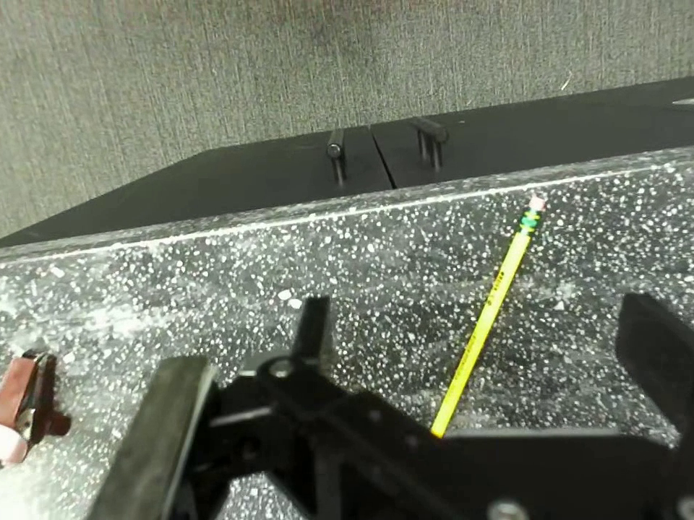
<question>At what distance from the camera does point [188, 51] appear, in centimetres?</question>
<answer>107.9 cm from the camera.</answer>
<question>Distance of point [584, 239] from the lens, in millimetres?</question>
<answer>The depth is 263 mm.</answer>
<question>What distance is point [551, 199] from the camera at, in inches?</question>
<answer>Estimated at 10.1 in.</answer>
